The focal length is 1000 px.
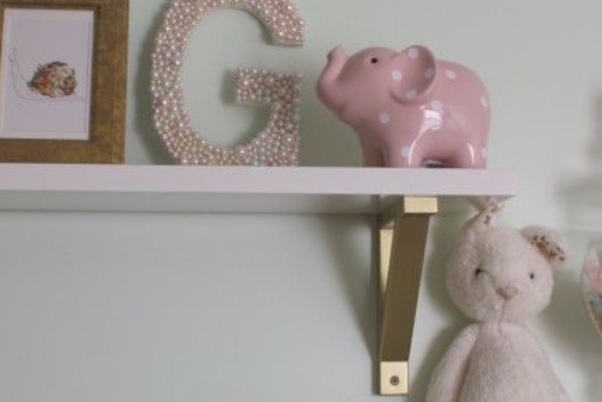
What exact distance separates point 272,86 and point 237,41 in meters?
0.08

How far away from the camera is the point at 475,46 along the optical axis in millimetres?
1113

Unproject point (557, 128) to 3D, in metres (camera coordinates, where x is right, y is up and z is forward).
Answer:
(0.28, 0.08, 1.11)

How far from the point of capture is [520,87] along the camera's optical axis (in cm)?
111

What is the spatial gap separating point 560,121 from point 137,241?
48 centimetres

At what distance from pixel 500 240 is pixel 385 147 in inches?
6.2

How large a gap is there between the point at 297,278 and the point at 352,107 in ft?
0.66

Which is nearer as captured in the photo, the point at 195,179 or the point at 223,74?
the point at 195,179

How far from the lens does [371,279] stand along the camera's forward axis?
1061 mm

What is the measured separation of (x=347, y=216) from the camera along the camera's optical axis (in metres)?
1.07

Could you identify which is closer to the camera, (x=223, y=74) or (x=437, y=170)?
(x=437, y=170)

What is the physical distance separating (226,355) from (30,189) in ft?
0.92

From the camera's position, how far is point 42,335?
3.41ft

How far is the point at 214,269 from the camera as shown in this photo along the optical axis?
1053 mm

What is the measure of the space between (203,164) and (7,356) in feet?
0.93

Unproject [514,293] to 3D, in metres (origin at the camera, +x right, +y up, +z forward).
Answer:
(0.21, -0.09, 1.00)

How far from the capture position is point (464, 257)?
102 cm

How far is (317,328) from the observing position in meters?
1.05

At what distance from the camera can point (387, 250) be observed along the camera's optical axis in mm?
1040

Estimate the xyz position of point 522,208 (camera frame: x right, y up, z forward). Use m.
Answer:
(0.24, -0.01, 1.09)
